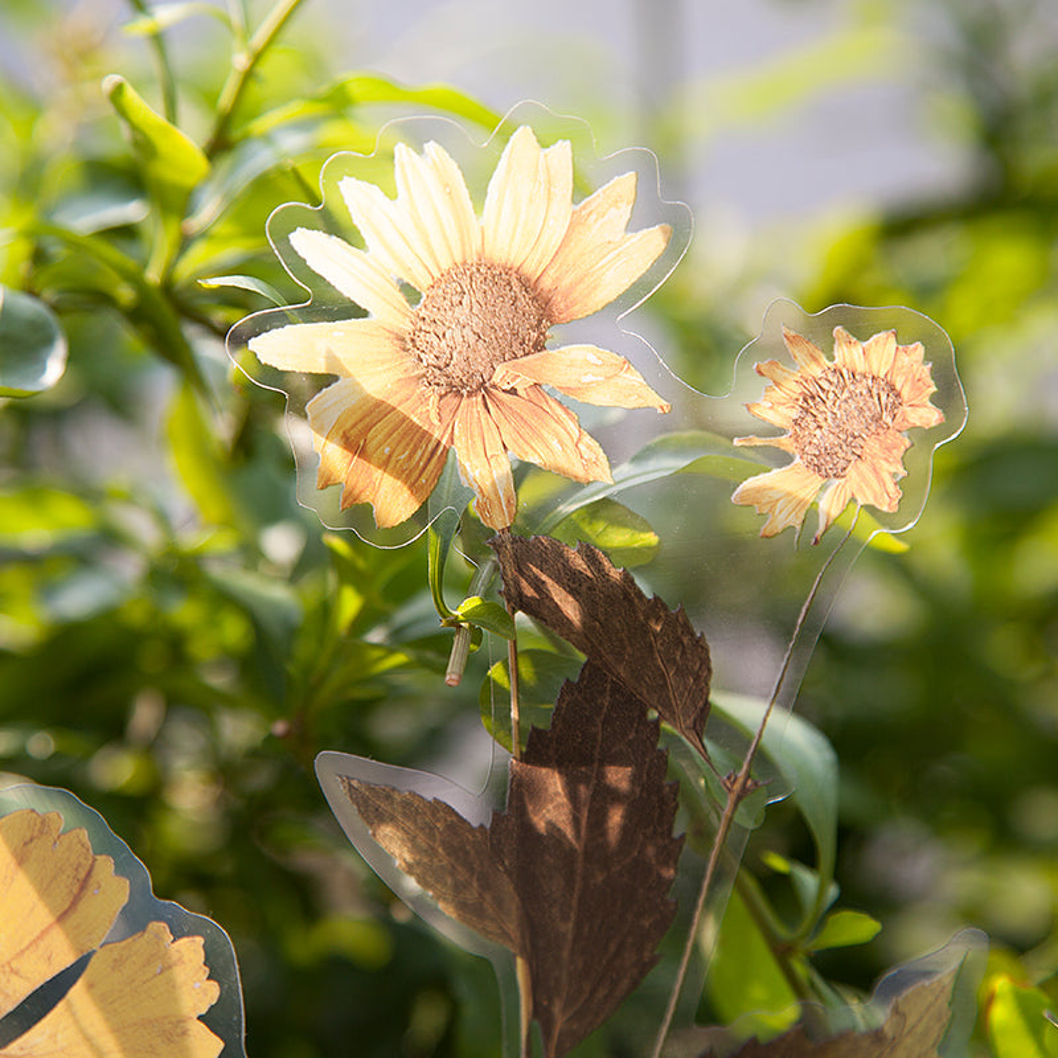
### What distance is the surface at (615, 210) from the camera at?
About 0.166 meters.

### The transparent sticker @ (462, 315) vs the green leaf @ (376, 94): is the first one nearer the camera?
Yes

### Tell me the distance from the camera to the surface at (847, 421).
Maybe 0.165 meters.

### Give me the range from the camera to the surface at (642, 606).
I'd estimate 0.159 meters.

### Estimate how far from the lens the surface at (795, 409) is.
The camera is 0.167 meters from the surface at (795, 409).

